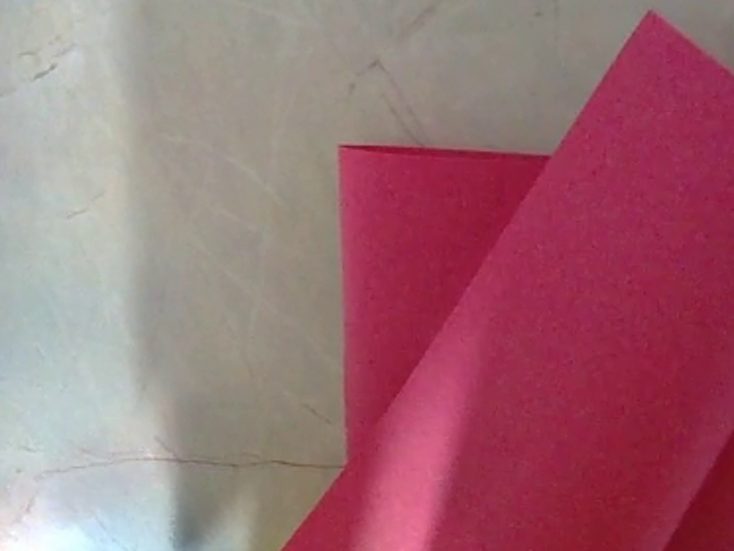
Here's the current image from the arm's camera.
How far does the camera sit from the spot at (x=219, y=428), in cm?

14.5 cm

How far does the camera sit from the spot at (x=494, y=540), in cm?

9.6 cm

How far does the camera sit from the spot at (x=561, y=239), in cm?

8.6 cm

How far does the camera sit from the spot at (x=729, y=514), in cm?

8.3 cm

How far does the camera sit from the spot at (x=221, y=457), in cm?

14.7 cm

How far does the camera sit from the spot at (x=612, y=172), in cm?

8.2 cm

